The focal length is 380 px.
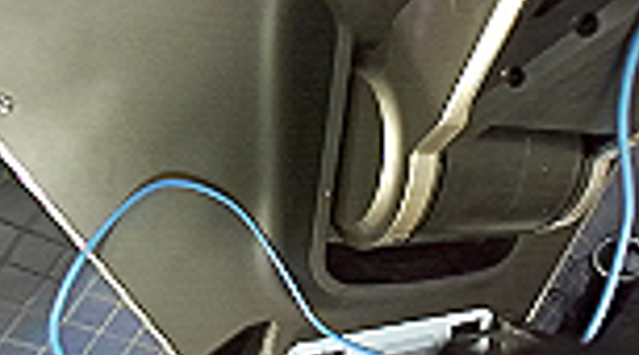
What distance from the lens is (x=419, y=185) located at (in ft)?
0.669

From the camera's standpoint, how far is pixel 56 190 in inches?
8.29

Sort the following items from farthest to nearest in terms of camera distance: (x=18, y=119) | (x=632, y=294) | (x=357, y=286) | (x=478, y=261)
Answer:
1. (x=632, y=294)
2. (x=478, y=261)
3. (x=357, y=286)
4. (x=18, y=119)

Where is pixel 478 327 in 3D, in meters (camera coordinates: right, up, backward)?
(0.162, -0.154, -0.371)

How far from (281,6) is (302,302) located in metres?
0.202

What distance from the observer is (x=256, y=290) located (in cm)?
27.1

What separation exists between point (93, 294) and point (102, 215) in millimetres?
402

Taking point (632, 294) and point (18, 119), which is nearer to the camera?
point (18, 119)

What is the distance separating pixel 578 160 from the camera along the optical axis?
9.62 inches

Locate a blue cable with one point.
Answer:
[190,185]

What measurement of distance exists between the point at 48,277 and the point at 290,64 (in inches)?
19.25

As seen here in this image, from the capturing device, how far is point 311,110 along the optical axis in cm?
24.3

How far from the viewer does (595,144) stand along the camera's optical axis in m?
0.242

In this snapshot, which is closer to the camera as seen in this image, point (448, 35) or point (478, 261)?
point (448, 35)

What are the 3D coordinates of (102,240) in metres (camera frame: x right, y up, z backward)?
(-0.130, -0.038, -0.223)

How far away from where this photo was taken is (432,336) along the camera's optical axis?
34.5 cm

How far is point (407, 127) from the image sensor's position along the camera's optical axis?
0.201m

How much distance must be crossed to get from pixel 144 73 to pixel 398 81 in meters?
0.148
